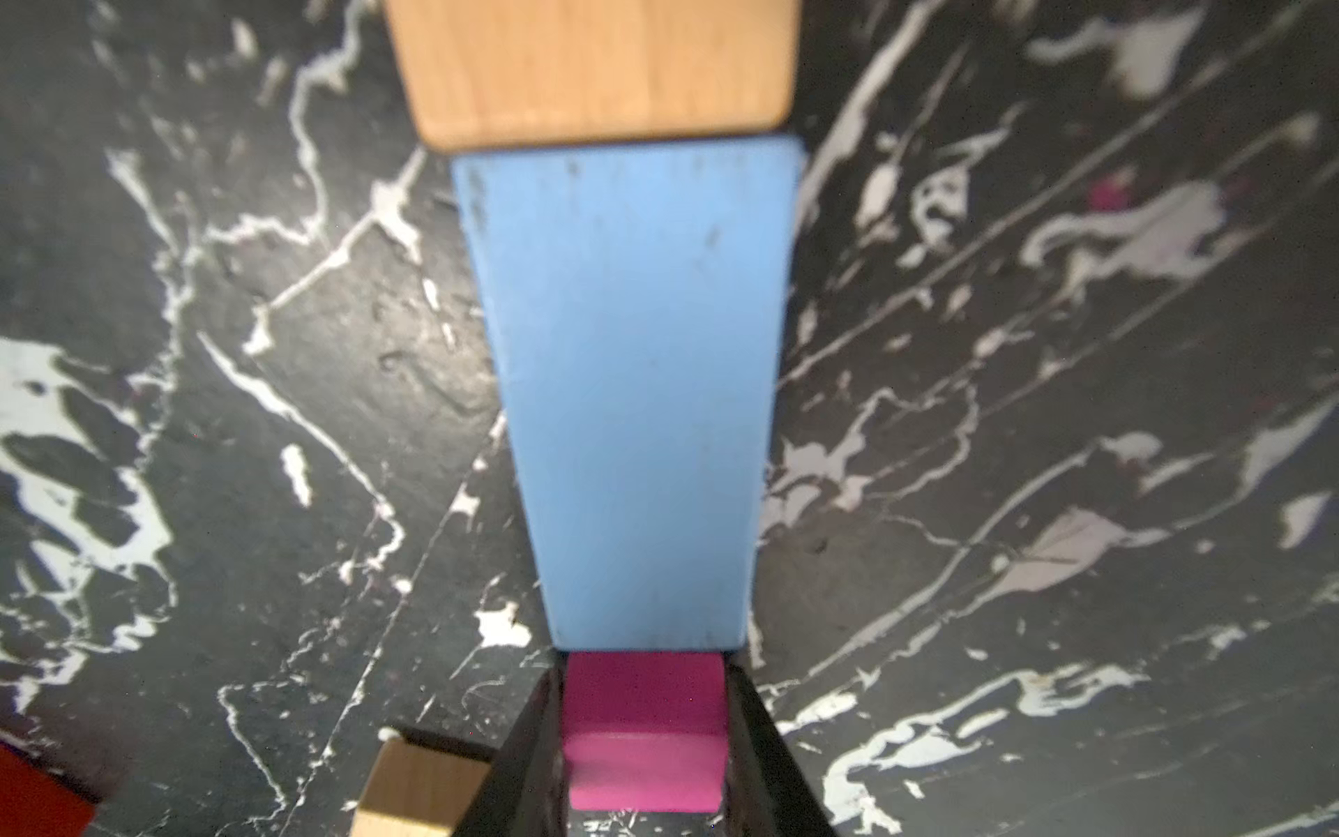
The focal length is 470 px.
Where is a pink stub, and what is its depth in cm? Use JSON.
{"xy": [634, 722], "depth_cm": 7.9}
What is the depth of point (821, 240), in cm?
5.4
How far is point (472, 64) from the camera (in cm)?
3.5
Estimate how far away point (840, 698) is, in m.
0.102
